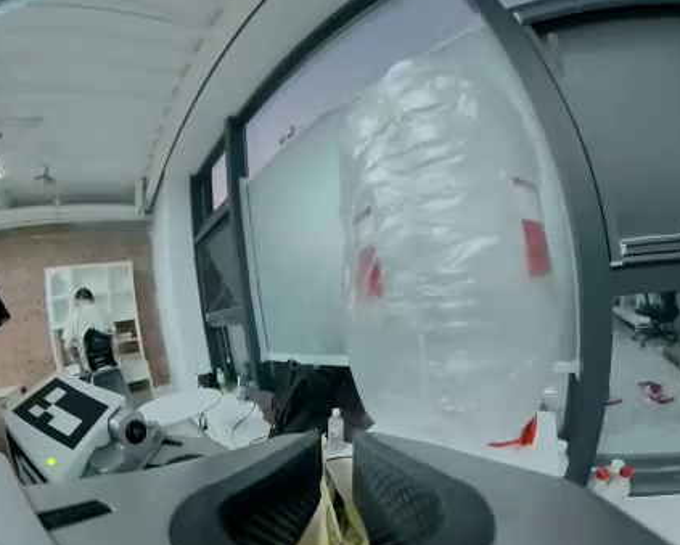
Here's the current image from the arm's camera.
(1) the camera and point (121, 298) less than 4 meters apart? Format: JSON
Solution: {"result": true}
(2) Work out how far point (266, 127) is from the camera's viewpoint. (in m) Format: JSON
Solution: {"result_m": 1.79}
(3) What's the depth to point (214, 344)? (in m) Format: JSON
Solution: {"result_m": 2.31}
